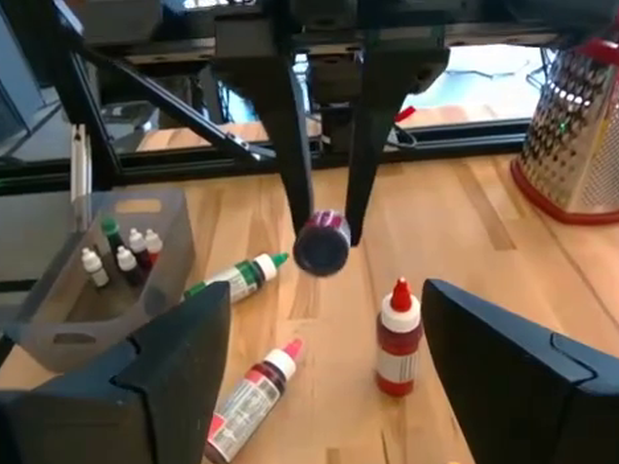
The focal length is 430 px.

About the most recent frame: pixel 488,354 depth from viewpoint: 0.079 m
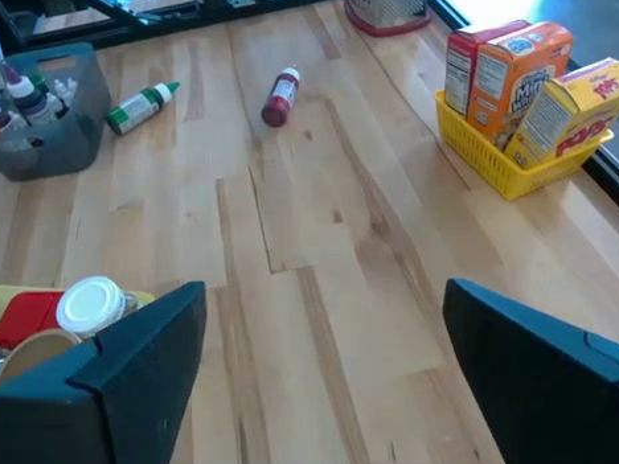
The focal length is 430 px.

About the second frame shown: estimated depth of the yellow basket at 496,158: 0.440 m
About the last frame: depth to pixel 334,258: 0.435 m
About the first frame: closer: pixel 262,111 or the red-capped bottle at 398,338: pixel 262,111
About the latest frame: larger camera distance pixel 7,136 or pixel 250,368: pixel 7,136
